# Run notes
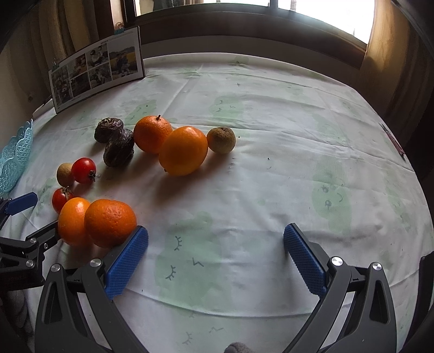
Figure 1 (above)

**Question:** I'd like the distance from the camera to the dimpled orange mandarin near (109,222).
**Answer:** About 3.4 in from the camera.

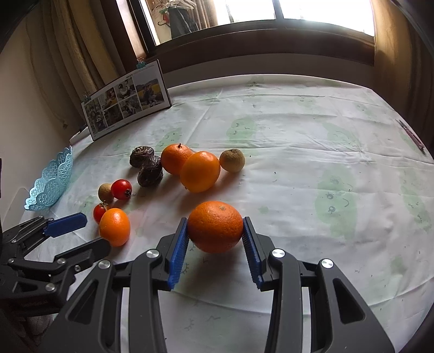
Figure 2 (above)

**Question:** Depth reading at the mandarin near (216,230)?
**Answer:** Depth: 4.0 in.

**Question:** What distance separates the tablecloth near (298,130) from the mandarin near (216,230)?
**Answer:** The distance is about 7.5 in.

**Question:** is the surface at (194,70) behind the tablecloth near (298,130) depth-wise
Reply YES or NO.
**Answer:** YES

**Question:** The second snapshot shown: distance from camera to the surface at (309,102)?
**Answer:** That's 10.3 in.

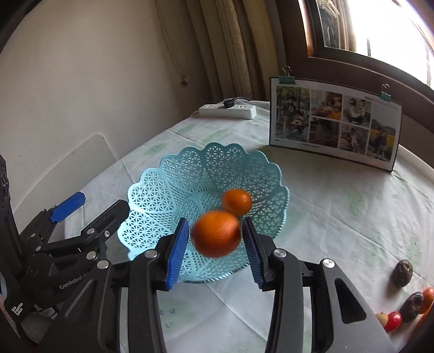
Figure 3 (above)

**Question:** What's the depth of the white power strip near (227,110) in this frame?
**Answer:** Looks like 18.4 in.

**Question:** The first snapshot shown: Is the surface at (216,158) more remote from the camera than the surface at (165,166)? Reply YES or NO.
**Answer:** YES

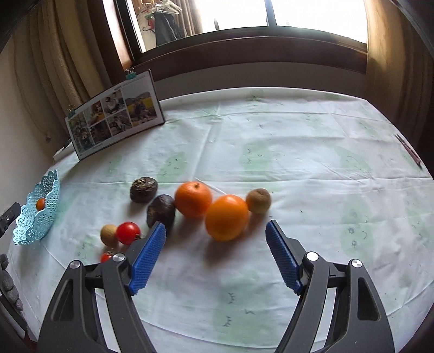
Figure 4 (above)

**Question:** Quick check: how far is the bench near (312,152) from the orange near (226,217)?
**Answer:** Straight line: 6.6 in.

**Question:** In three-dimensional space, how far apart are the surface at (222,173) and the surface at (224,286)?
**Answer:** About 5.5 in.

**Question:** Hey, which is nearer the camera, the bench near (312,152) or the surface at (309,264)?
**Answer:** The surface at (309,264) sits closer.

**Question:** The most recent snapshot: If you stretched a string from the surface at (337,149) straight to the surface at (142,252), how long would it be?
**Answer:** My estimate is 10.9 in.

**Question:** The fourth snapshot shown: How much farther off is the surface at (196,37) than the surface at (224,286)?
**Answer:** The gap is 17.6 in.

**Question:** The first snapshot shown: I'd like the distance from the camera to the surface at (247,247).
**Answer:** It's 4.2 in away.

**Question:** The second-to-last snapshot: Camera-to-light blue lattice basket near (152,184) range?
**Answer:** About 10.0 in from the camera.

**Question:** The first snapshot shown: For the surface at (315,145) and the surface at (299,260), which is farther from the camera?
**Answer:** The surface at (315,145) is the farther one.

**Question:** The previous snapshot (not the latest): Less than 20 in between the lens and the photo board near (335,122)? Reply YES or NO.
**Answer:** YES

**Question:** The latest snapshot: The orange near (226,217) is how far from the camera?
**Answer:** Close to 5.4 in.

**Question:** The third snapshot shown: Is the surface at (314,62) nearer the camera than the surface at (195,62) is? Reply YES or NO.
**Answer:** YES

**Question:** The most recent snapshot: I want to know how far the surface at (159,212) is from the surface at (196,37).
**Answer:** Around 31.7 in.

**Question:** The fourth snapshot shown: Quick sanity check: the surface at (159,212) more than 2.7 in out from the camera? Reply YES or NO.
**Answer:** YES

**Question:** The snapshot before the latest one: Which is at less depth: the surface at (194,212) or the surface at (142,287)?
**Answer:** The surface at (142,287), it seems.

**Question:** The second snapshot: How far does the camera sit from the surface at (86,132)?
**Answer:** 20.4 in, roughly.

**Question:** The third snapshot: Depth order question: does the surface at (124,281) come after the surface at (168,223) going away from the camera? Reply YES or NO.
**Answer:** NO

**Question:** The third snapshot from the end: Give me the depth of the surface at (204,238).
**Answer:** That's 4.0 in.

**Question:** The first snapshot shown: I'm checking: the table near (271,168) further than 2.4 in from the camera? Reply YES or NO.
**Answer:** YES

